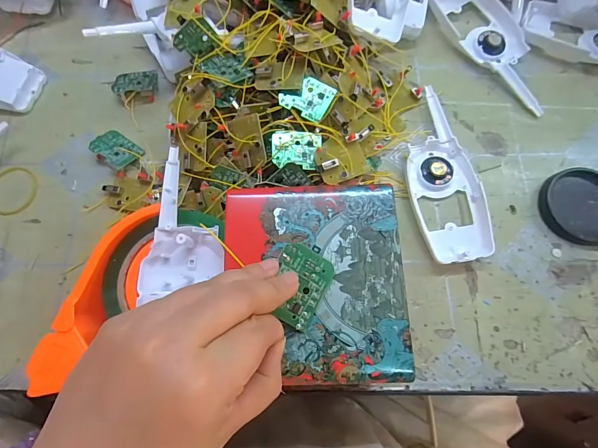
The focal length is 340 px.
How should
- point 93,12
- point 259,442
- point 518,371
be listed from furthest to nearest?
point 93,12
point 259,442
point 518,371

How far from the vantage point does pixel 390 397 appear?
0.40 metres

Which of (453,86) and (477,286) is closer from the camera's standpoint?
(477,286)

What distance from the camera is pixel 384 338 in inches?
7.68

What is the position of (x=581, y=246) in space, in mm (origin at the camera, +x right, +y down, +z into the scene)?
(238, 19, 303)

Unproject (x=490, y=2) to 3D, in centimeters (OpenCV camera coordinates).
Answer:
(19.5, -22.7, 36.3)

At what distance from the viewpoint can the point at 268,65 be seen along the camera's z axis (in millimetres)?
296

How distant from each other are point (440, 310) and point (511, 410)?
0.24m

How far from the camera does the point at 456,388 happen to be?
271 mm

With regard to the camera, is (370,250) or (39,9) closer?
(370,250)

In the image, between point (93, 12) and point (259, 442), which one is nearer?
point (259, 442)

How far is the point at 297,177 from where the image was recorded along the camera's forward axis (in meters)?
0.28

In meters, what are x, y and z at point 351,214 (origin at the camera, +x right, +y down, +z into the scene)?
(0.032, -0.006, 0.216)

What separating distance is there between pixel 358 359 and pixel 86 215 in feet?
0.89

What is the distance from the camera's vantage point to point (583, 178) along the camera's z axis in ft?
1.04

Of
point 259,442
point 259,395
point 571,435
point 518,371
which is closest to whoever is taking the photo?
point 259,395

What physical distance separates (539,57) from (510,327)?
272mm

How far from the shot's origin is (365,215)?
215mm

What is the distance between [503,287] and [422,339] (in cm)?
8.3

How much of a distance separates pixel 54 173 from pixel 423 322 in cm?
36.0

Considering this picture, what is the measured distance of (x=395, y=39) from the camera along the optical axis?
1.018 feet

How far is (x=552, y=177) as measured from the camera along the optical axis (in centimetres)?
31.8

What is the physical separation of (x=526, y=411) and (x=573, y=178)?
90.3 cm
